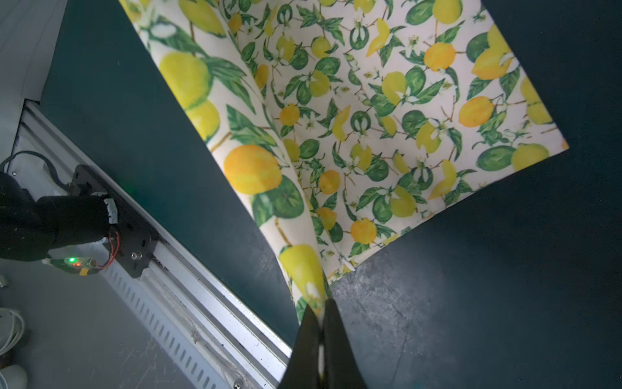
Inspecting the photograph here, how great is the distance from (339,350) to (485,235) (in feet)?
0.55

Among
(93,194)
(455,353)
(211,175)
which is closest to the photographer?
(455,353)

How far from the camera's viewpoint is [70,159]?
0.37m

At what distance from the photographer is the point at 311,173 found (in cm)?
21.5

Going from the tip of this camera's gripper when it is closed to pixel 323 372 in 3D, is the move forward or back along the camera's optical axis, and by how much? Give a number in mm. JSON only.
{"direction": "back", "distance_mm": 29}

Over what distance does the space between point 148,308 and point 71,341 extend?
21.1 cm

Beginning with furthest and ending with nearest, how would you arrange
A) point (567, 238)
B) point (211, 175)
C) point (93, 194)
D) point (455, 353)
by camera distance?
point (93, 194) > point (211, 175) > point (455, 353) > point (567, 238)

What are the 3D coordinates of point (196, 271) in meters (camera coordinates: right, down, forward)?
(-0.158, 0.099, 0.280)

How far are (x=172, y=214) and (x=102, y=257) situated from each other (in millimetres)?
140

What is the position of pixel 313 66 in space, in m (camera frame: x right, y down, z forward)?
(-0.006, -0.110, 0.210)

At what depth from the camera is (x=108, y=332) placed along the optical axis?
1.114 feet

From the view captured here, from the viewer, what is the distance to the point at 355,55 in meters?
0.20

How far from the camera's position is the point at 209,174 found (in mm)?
273

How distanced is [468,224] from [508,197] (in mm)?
34

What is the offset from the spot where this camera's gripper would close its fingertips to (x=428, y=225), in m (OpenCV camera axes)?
(0.096, -0.021, 0.094)

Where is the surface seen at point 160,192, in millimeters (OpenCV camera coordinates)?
(-219, 5, 302)

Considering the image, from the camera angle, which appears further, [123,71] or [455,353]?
[123,71]

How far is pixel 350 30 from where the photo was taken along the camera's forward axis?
0.644ft

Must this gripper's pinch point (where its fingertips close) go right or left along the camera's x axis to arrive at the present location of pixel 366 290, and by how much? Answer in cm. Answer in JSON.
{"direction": "right", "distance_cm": 4.6}

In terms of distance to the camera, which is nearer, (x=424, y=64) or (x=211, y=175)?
(x=424, y=64)

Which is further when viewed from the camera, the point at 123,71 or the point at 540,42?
the point at 123,71

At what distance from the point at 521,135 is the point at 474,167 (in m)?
0.04

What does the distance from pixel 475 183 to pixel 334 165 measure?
11.6 cm

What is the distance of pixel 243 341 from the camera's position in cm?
25.2

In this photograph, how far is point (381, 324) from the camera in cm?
20.2

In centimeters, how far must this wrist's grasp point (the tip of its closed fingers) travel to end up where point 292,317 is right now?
16.2

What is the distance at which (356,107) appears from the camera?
0.20 m
